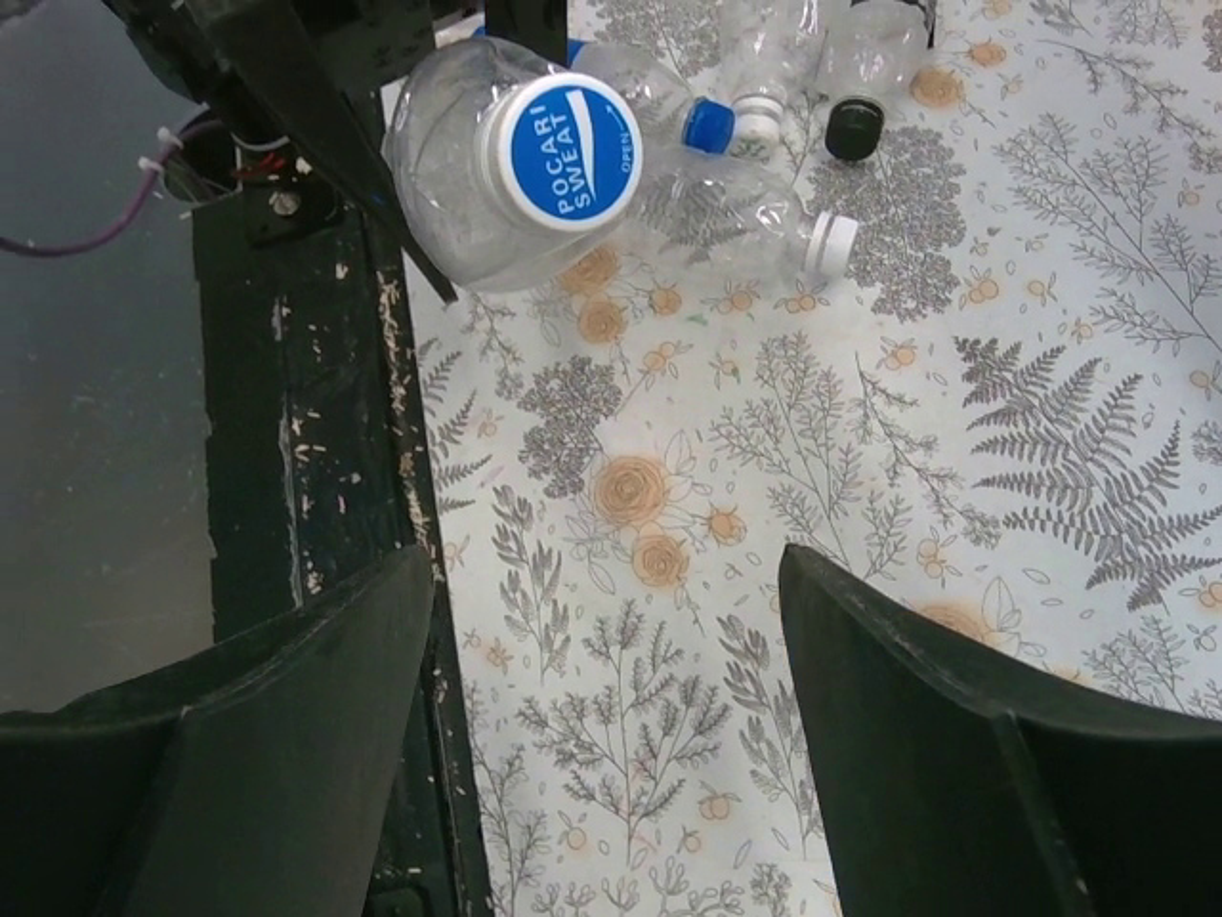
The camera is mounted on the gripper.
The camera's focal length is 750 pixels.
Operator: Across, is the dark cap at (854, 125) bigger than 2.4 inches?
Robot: Nope
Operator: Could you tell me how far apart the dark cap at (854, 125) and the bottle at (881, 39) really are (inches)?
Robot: 1.9
